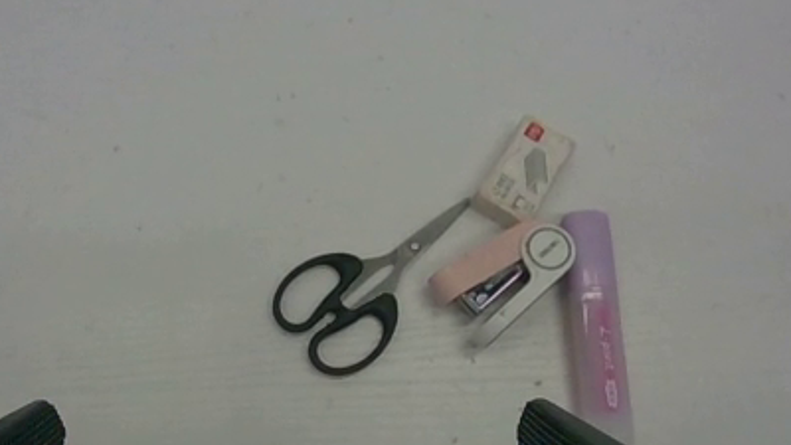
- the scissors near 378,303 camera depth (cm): 37.5
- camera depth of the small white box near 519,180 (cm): 38.1
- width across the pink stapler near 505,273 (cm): 3.6
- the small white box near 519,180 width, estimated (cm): 2.6
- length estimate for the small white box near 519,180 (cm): 5.5
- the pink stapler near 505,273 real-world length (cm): 6.0
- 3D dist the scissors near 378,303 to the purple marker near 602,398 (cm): 11.4
